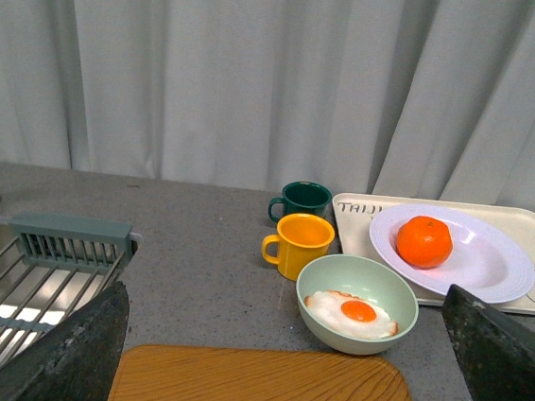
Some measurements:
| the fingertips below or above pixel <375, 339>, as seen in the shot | above |
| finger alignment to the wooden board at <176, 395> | left by 7.7 centimetres, down by 24.6 centimetres |
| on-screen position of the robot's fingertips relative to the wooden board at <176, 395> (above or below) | above |
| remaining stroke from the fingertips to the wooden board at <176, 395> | 14.7 centimetres |
